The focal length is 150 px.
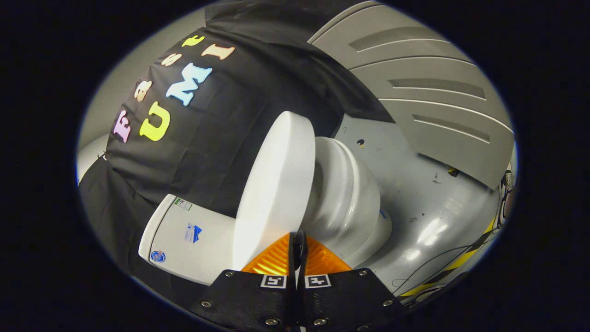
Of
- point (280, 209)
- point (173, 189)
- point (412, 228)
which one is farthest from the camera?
point (173, 189)

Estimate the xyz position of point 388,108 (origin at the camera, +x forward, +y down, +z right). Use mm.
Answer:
(307, -190, 230)

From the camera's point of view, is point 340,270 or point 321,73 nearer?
point 340,270

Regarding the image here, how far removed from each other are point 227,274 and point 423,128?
1.463 feet

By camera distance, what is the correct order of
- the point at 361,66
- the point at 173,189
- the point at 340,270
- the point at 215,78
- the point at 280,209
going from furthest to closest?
the point at 173,189, the point at 215,78, the point at 361,66, the point at 280,209, the point at 340,270

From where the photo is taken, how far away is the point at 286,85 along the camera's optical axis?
2.818 ft

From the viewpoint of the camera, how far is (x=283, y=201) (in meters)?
0.12

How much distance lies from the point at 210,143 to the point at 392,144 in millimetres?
1029

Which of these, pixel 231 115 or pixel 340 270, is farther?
pixel 231 115

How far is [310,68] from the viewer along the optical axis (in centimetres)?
78.7

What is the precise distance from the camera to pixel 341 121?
96.4cm

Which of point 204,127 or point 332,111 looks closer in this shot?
point 204,127

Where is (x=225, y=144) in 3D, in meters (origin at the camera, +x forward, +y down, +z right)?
(0.875, -0.208, -0.479)

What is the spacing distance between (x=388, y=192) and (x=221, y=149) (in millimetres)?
952

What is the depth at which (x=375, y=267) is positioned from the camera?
0.35m

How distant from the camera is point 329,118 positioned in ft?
3.33

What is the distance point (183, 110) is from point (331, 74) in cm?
104.8

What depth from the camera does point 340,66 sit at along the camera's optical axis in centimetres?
68.1

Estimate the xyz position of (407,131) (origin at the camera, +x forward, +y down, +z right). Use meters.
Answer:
(0.339, -0.136, 0.311)

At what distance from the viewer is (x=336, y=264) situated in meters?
0.08

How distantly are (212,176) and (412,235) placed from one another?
1121 millimetres

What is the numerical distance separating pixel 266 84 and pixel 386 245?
3.779ft

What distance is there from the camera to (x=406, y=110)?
0.844ft
